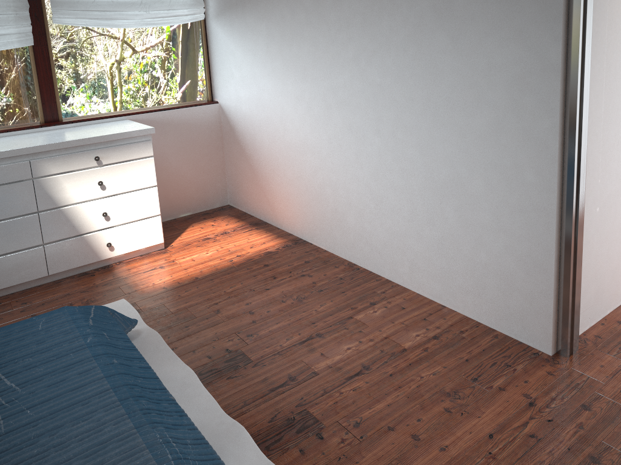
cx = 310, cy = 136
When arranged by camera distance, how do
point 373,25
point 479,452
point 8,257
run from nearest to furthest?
1. point 479,452
2. point 373,25
3. point 8,257

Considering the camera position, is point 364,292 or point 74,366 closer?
point 74,366

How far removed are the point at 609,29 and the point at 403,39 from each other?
3.01 ft

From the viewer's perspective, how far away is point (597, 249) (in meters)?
2.46

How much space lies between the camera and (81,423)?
1639mm

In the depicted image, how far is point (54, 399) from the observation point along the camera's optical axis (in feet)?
5.77

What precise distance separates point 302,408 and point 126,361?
707 mm

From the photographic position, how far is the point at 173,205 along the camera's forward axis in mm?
4375

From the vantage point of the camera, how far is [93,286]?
3250 mm

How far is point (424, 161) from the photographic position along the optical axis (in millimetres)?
2732

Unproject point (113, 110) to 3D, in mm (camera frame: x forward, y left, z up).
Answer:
(4118, 1531, 204)

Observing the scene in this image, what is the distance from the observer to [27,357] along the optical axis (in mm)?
2007

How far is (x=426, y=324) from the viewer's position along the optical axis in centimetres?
262

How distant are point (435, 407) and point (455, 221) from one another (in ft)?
2.91

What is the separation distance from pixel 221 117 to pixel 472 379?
2.98 metres

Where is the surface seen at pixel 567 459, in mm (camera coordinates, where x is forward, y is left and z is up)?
(1765, -859, -1080)

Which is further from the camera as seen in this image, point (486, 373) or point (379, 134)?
point (379, 134)

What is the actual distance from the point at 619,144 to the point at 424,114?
90cm

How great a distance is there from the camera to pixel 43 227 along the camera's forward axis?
3250 millimetres

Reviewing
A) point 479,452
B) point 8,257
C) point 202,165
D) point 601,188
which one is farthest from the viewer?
point 202,165

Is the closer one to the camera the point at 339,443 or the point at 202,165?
the point at 339,443

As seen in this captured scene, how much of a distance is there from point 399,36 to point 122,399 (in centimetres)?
202

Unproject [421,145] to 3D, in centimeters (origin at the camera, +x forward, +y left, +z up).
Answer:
(273, -57, -5)
